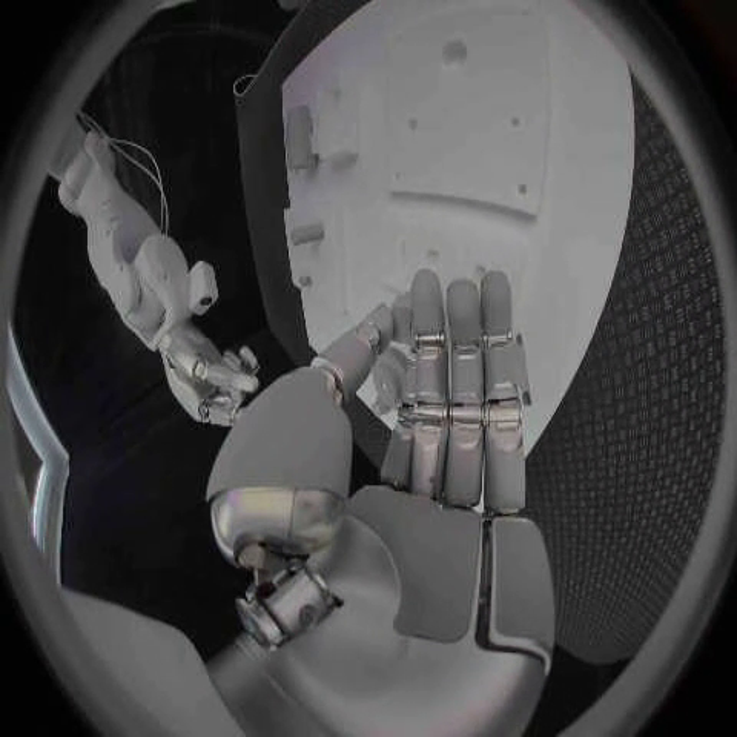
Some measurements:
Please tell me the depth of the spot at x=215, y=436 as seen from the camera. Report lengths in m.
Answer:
It's about 0.773m away.
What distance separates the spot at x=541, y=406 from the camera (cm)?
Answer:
Roughly 11.8cm.
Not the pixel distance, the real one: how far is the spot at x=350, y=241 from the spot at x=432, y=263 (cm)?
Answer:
It comes to 10.1cm.
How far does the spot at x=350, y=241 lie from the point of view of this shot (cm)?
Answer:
20.5cm from the camera.
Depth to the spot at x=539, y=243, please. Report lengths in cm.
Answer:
8.7cm.
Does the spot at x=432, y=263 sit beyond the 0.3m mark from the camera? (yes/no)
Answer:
no
